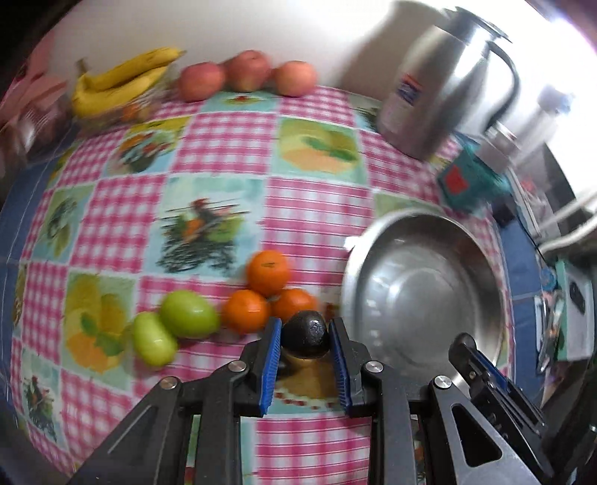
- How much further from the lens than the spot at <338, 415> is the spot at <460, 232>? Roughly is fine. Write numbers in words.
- Six centimetres
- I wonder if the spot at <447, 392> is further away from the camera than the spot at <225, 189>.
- No
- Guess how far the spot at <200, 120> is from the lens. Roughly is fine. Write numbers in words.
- Twenty-six centimetres
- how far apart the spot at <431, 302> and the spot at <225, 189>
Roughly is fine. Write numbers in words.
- Twenty-seven centimetres
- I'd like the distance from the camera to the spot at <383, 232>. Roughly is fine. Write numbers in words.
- Twenty-two centimetres
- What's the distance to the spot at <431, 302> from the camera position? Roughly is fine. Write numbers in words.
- Twenty-three centimetres
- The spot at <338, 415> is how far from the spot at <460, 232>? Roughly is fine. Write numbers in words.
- Twenty-five centimetres
